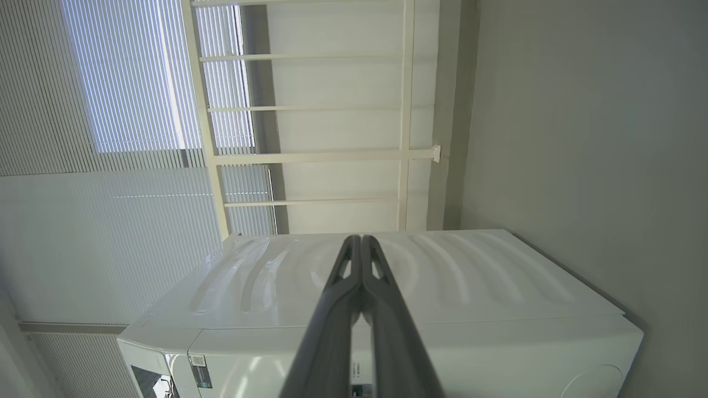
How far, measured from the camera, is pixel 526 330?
37.4 cm

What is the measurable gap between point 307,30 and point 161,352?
102.0 cm

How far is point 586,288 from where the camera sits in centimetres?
44.8

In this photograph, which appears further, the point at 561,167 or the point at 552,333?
the point at 561,167

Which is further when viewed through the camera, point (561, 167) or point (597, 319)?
point (561, 167)

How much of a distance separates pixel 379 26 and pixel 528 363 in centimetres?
104.9

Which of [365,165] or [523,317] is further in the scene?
[365,165]

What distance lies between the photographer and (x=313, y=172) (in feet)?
3.647

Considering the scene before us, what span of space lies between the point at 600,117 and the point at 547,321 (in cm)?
38.4

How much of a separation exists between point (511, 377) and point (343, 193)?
34.13 inches

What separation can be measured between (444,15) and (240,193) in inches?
41.99

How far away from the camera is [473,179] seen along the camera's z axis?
3.444 feet

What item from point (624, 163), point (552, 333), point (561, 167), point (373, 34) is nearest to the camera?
point (552, 333)

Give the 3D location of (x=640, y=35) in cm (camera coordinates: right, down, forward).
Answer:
(44.7, -25.4, 39.4)

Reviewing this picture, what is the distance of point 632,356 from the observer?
0.354m

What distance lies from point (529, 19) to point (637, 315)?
68.4 cm

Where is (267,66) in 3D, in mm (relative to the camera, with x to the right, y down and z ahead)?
(-310, -488, 1003)

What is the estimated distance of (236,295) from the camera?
47.4cm

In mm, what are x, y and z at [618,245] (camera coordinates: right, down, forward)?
(463, 80, 459)

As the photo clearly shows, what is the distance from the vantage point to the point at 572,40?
536mm

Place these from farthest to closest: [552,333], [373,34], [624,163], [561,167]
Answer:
[373,34]
[561,167]
[624,163]
[552,333]

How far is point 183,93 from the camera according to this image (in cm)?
108.3

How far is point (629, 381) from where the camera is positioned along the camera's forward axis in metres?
0.375
